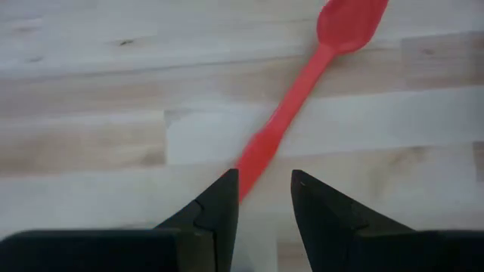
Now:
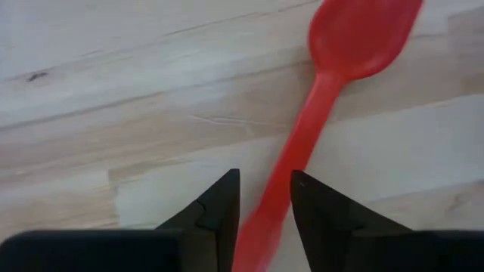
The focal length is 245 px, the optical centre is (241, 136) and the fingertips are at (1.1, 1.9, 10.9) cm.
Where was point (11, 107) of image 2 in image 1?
[104, 61]
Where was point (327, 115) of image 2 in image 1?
[317, 79]
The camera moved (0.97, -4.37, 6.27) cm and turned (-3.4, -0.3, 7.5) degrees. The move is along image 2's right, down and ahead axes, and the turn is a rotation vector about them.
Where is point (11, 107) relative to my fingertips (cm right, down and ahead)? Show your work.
Same point in image 1: (104, 61)
Lens distortion: small
Without the rotation = (104, 61) rotated by (3.4, 0.3, -7.5) degrees = (94, 64)
Disparity in x = 94 - 11 = 83 px
Pixels from centre = 94 - 241 = -147 px
Depth = (focal length * move right - pixels from centre * move ahead) / disparity = (245 * 0.97 - (-147) * 6.27) / 83 = (237.65 - (-921.69)) / 83 = 1159.34 / 83 = 14.0 cm
Right of the camera ~ -13.3 cm
Down from the camera ~ -1.7 cm
Offset = (right, down, depth) - fingertips = (-13.3, -1.7, 14.0) - (1.1, 1.9, 10.9) = (-14.4, -3.6, 3.1) cm
Between the fingers? no
